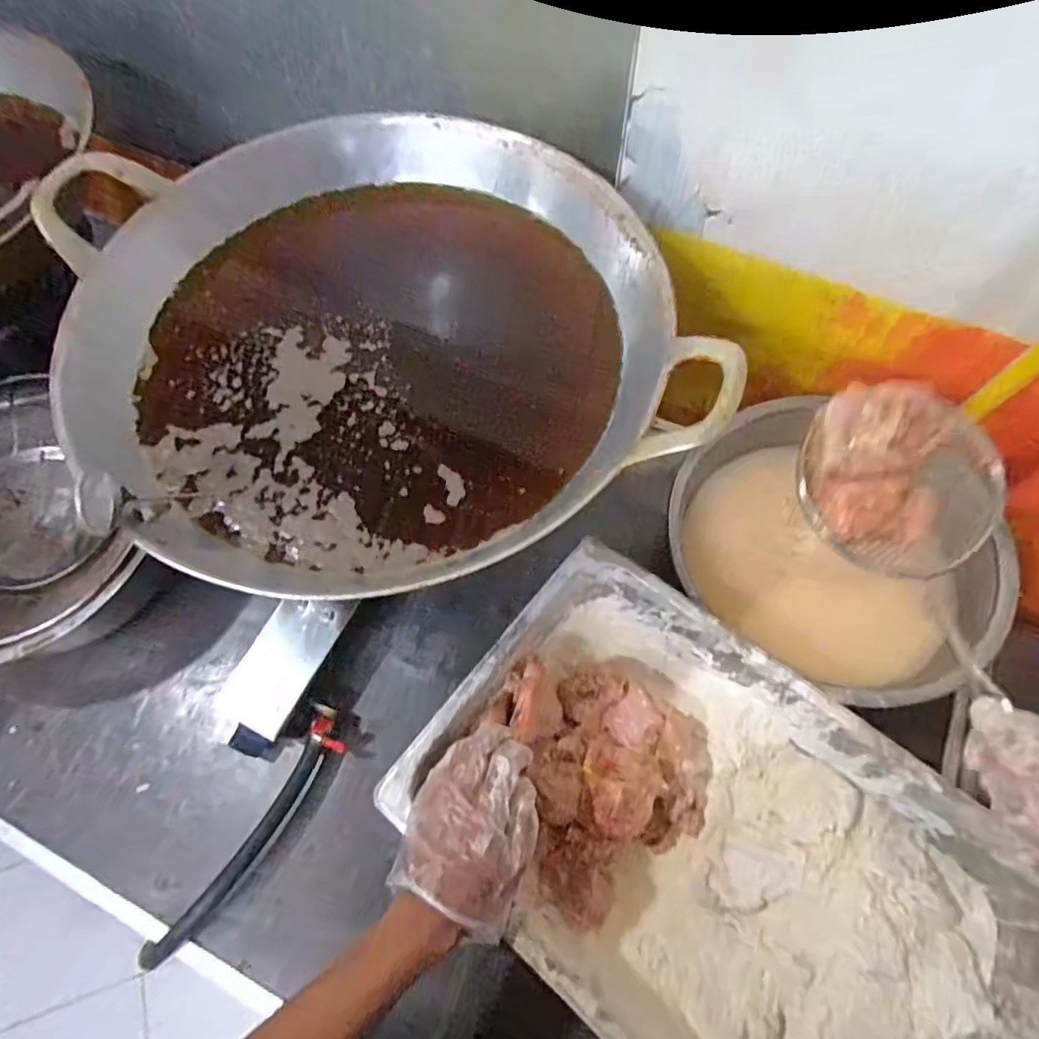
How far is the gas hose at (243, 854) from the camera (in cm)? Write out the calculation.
Endpoints: (321, 748), (142, 971)
Real span ≈ 29.3 cm
Span in the image = √((321 − 142)² + (971 − 748)²) = 286 px
Focal length ≈ 590 px
Depth = focal length × real span / span in the image = 590 × 29.3 / 286 = 60.4 cm
